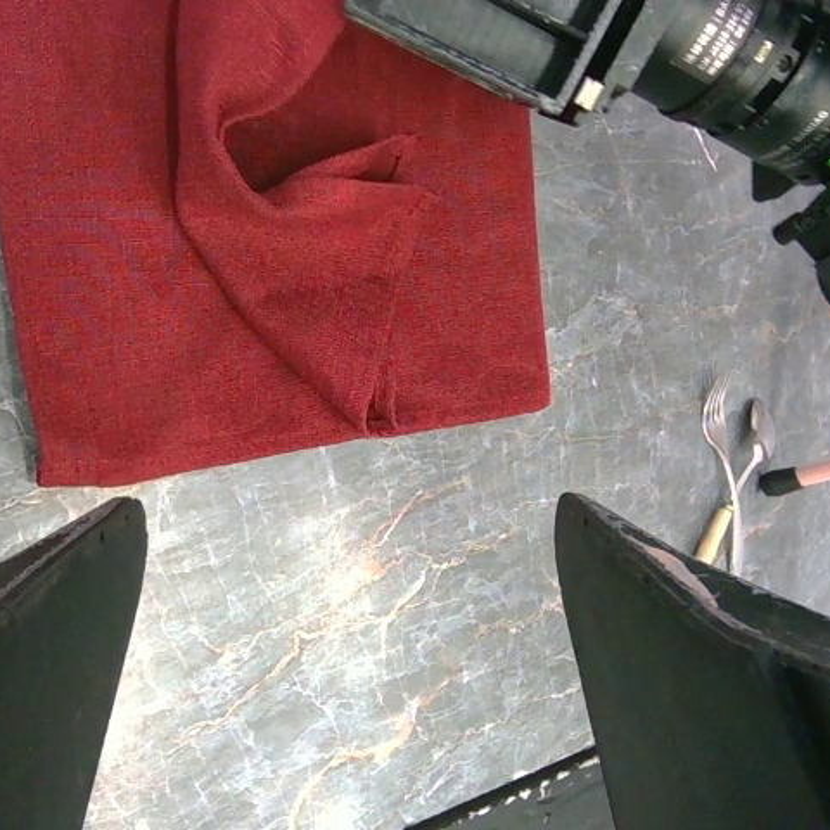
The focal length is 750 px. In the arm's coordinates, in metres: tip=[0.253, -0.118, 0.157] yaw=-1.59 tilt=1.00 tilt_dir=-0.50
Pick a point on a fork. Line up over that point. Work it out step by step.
Fork: pixel (713, 410)
Where the gripper would land: (113, 456)
Gap right in the image ≈ 0.415 m
Gap up in the image ≈ 0.005 m
Image right, in the arm's axes = (cos(yaw), sin(yaw)) = (cos(-1.59), sin(-1.59)) = (-0.019, -1.000)
Image up, in the arm's axes = (-sin(yaw), cos(yaw)) = (1.000, -0.019)
Move = gap right · image right + gap up · image up = 0.415 · (-0.019, -1.000) + 0.005 · (1.000, -0.019) = (-0.003, -0.415) m
New position = tip + move = (0.253, -0.118) + (-0.003, -0.415) = (0.250, -0.533) m
Distance to move = √((-0.003)² + (-0.415)²) = 0.415 m
Lined up before the move (within 0.02 m)? 0.415 ≥ 0.02, so no
